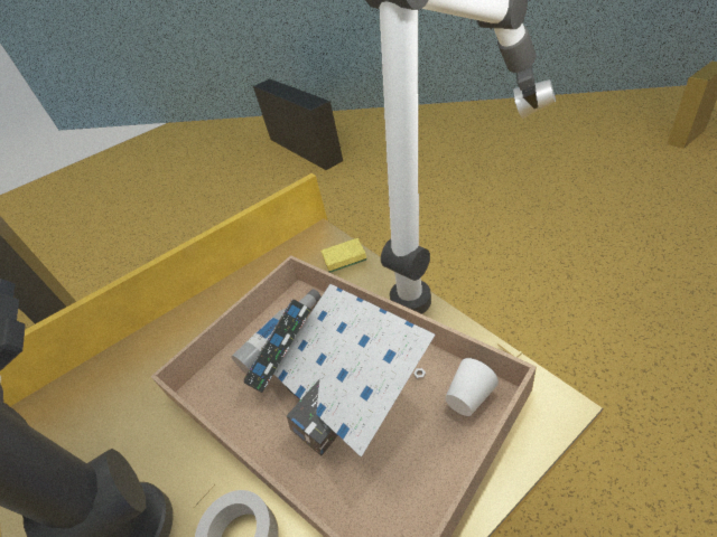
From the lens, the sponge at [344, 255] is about 111 cm away.
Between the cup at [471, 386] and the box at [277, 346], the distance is 36 cm.
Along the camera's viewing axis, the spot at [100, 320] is 101 cm out.
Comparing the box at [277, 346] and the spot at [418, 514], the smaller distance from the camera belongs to the spot at [418, 514].
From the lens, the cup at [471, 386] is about 75 cm away.
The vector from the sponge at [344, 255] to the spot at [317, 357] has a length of 36 cm.
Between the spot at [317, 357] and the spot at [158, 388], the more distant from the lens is the spot at [158, 388].
